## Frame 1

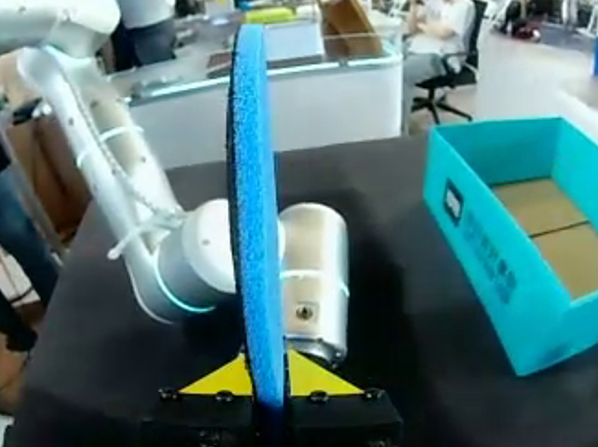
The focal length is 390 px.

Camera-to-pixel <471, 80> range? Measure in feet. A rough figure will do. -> 7ft.
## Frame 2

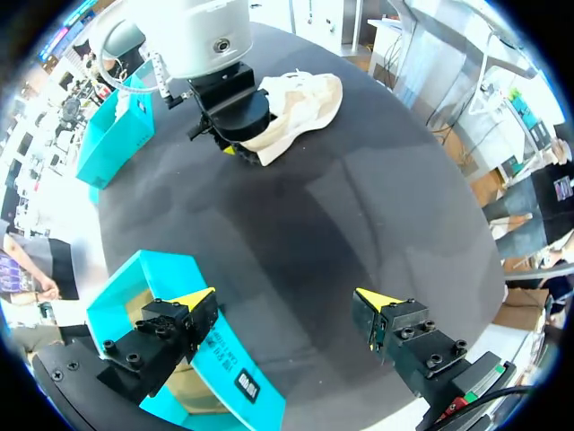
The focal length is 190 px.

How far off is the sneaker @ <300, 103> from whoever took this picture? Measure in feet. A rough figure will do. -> 1ft.
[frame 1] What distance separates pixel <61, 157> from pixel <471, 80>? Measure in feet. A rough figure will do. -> 8ft.
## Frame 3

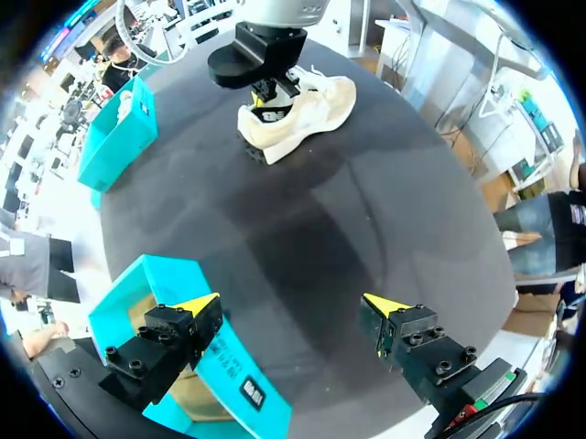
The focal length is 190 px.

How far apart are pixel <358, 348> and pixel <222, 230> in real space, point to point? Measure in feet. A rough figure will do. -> 1ft.
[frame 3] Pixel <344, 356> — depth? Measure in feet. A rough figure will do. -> 1ft.
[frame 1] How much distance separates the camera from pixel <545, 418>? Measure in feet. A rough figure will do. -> 1ft.
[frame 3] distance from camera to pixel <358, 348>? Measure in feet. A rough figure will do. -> 1ft.
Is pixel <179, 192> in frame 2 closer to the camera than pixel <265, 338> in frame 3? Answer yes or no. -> No.
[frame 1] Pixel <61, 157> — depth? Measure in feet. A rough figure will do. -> 5ft.
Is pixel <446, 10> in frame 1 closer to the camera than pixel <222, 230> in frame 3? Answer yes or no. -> No.
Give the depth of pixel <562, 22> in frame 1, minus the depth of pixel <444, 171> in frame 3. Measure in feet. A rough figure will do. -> 14ft.
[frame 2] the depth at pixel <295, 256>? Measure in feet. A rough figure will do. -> 1ft.
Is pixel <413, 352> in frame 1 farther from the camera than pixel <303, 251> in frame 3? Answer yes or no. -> Yes.
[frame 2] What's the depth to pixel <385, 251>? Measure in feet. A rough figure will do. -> 1ft.
